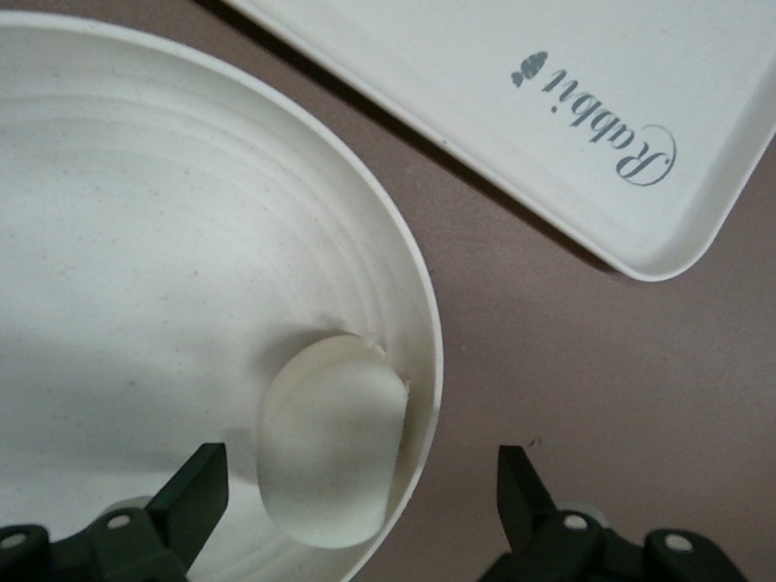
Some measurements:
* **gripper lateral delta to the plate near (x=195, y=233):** 49 millimeters to the left.
